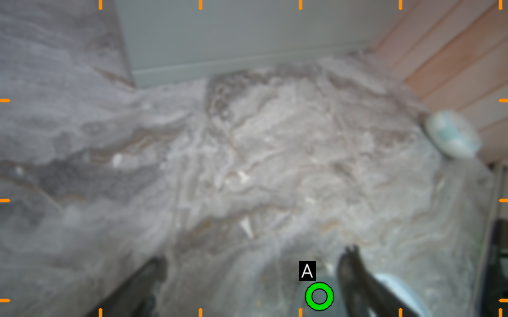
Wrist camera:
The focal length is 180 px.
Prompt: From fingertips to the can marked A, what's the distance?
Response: Approx. 8.1 cm

